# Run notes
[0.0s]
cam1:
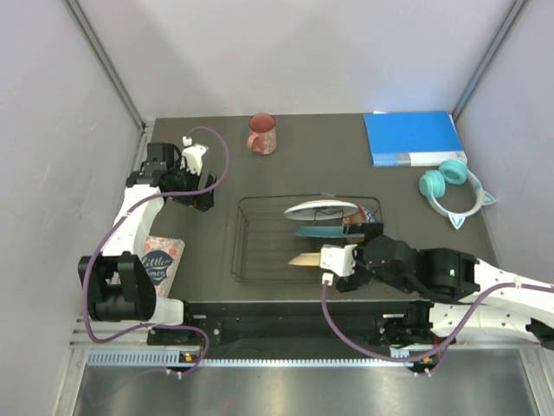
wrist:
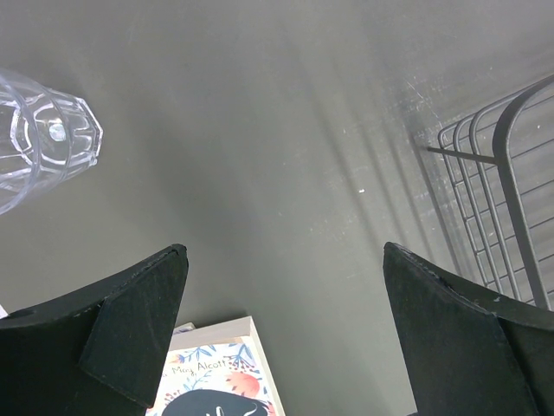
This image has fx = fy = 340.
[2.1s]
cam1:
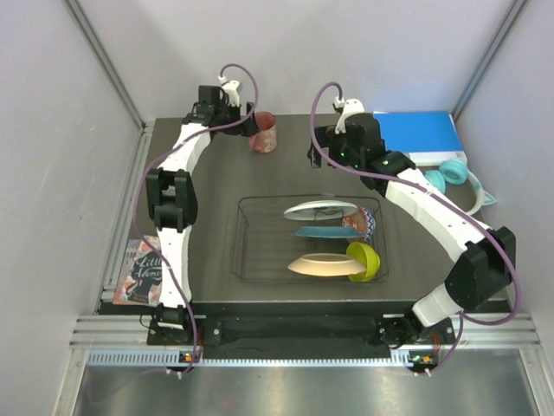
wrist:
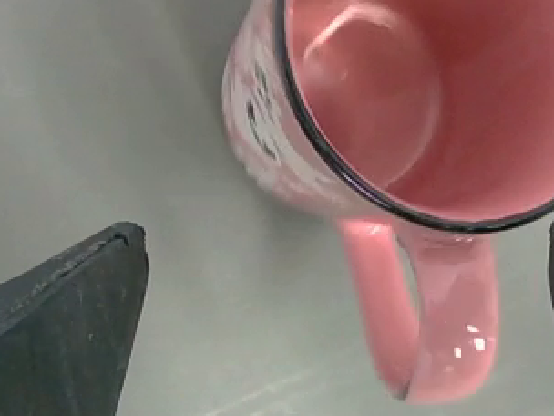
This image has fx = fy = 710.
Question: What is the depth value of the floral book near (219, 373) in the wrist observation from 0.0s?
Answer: Close to 10.5 inches.

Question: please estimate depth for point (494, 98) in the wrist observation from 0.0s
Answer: It's 10.2 inches away.

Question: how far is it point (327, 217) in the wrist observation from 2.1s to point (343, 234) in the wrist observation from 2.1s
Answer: Approximately 0.6 inches.

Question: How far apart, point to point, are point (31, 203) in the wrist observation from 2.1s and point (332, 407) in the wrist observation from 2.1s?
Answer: roughly 4.9 inches

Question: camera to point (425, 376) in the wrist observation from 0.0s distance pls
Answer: About 4.1 inches.

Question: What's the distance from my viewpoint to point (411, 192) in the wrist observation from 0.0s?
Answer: Its depth is about 10.8 inches.

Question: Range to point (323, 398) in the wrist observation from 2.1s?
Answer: Somewhere near 10.2 inches.

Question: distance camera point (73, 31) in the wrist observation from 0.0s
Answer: That's 9.4 inches.

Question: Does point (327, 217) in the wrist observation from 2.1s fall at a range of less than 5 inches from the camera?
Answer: No

